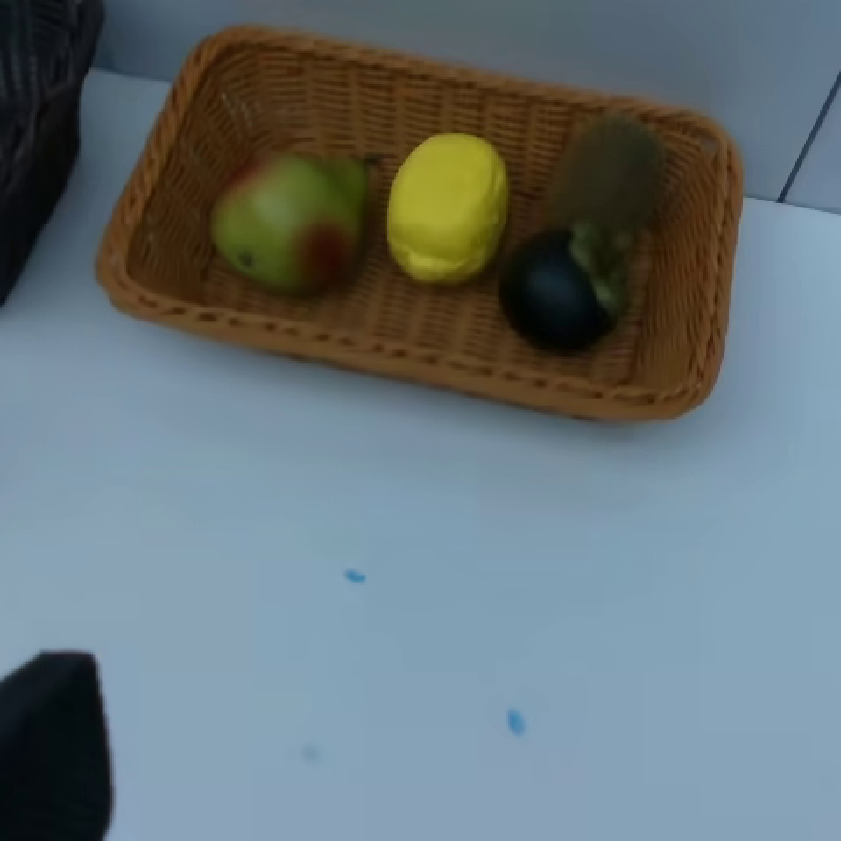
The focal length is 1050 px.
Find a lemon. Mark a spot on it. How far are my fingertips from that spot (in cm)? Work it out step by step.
Where the fingertips would meet: at (518, 696), depth ~ 12.0 cm
Lemon: at (447, 209), depth ~ 54.8 cm
Ahead = object depth - fingertip depth = 54.8 - 12.0 = 42.8 cm
Right of the fingertips ~ -2.0 cm
Down from the fingertips ~ -14.3 cm
Distance = sqrt(ahead**2 + right**2 + down**2) = sqrt(42.8**2 + (-2.0)**2 + (-14.3)**2) = 45.2 cm
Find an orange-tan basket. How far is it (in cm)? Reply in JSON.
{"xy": [256, 88], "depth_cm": 60.6}
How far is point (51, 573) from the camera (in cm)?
49.7
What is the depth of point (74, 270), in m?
0.59
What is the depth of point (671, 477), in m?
0.55
